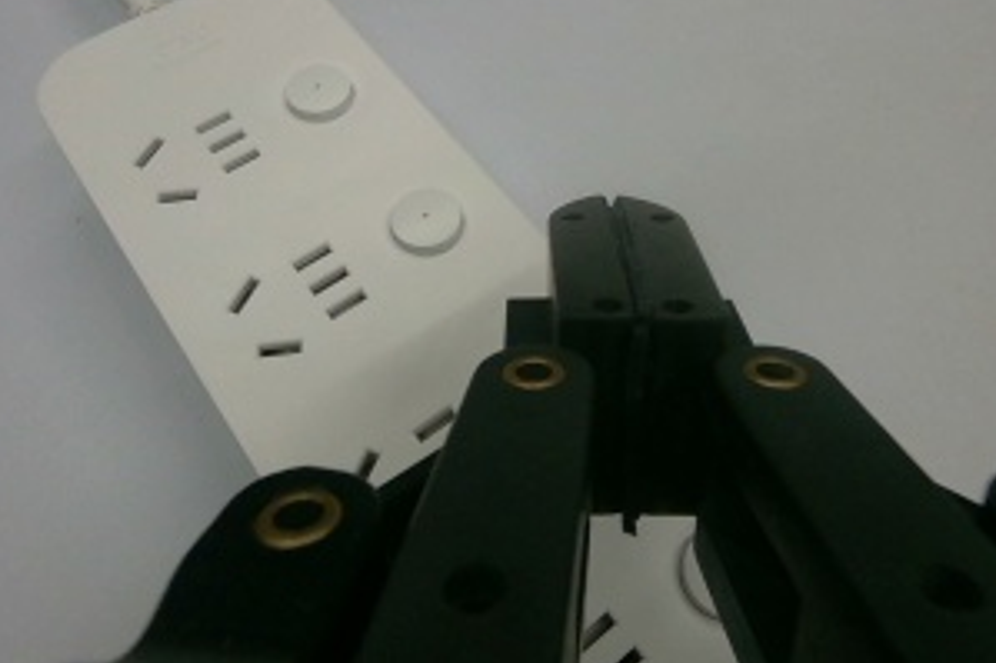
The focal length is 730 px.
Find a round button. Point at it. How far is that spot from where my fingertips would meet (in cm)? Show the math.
Where the fingertips would meet: at (591, 262), depth ≈ 10.8 cm
Round button: at (428, 218), depth ≈ 14.4 cm
Ahead = object depth − fingertip depth = 14.4 − 10.8 = 3.6 cm
Right of the fingertips ≈ -3.1 cm
Down from the fingertips ≈ -1.0 cm
Straight-line distance = √(ahead² + right² + down²) = √(3.6² + (-3.1)² + (-1.0)²) = 4.9 cm
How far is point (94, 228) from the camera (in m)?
0.176
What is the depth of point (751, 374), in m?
0.079
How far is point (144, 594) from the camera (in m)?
0.138
